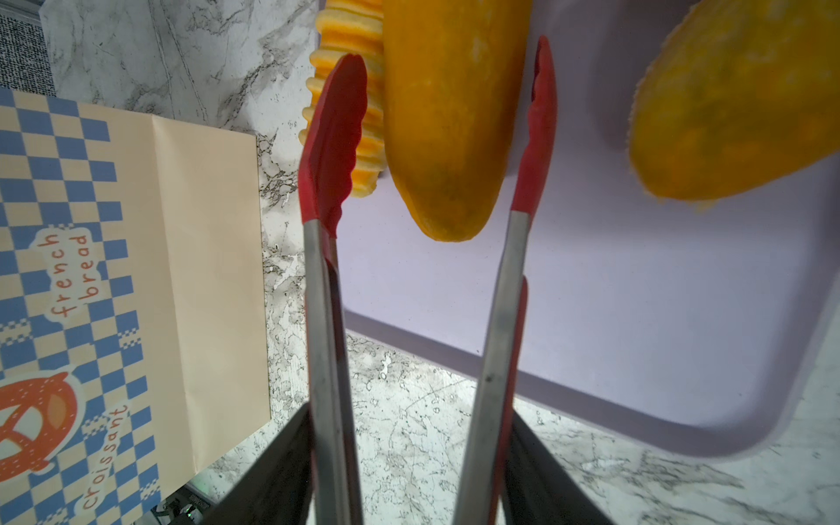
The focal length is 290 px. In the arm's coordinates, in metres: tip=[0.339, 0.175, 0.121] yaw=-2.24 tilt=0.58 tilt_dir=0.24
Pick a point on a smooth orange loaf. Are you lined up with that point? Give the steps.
Smooth orange loaf: at (447, 114)
Spot straight below the gripper: (411, 422)
Offset right in the image ≈ -0.005 m (measured parallel to the ground, though from here the point appears right of the landing spot)
Offset up in the image ≈ 0.101 m
Image right, in the arm's axes = (cos(yaw), sin(yaw)) = (cos(-2.24), sin(-2.24)) = (-0.620, -0.784)
Image up, in the arm's axes = (-sin(yaw), cos(yaw)) = (0.784, -0.620)
Move = offset right × image right + offset up × image up = -0.005 × (-0.620, -0.784) + 0.101 × (0.784, -0.620) = (0.082, -0.059) m
Target = tip + move = (0.339, 0.175) + (0.082, -0.059) = (0.421, 0.116) m
Length of the move = √(0.082² + (-0.059)²) = 0.101 m
Lined up (within 0.02 m)? 0.101 ≥ 0.02, so no
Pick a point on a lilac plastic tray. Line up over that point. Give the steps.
Lilac plastic tray: at (637, 318)
Spot straight below the gripper: (411, 422)
Offset right in the image ≈ 0.076 m
Offset up in the image ≈ 0.014 m
Image right, in the arm's axes = (cos(yaw), sin(yaw)) = (cos(-2.24), sin(-2.24)) = (-0.620, -0.784)
Image up, in the arm's axes = (-sin(yaw), cos(yaw)) = (0.784, -0.620)
Move = offset right × image right + offset up × image up = 0.076 × (-0.620, -0.784) + 0.014 × (0.784, -0.620) = (-0.036, -0.068) m
Target = tip + move = (0.339, 0.175) + (-0.036, -0.068) = (0.303, 0.107) m
Length of the move = √((-0.036)² + (-0.068)²) = 0.077 m
Already lined up (within 0.02 m)? 0.077 ≥ 0.02, so no
